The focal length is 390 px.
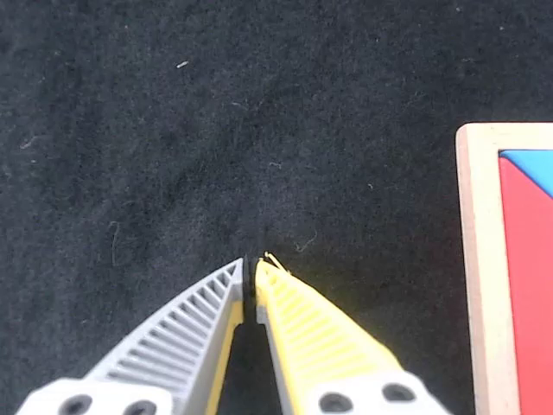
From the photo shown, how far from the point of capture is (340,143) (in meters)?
0.141

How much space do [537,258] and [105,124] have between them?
155 mm

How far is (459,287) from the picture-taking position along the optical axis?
0.440 ft

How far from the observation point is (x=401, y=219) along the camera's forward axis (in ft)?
0.450

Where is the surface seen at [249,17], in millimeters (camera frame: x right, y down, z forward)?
(-7, -69, 147)

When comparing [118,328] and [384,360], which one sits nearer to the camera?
[384,360]

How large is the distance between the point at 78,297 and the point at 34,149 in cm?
5.5

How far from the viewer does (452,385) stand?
0.428 feet

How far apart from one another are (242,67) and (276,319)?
91 mm

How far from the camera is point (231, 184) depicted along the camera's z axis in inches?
5.46

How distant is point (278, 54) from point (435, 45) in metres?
0.058

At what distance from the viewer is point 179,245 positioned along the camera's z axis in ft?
0.446

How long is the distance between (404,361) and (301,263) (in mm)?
46

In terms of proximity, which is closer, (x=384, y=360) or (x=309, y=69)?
(x=384, y=360)

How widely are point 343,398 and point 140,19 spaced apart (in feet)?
0.466

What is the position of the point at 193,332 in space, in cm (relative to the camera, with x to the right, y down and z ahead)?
(-1.8, 3.1, 9.5)

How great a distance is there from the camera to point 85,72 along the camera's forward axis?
144mm

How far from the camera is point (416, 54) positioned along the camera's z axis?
145 millimetres

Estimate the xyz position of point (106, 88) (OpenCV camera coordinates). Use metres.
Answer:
(-0.058, -0.041, 0.144)

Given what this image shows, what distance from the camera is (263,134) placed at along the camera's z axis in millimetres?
141

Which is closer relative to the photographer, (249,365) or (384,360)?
(384,360)
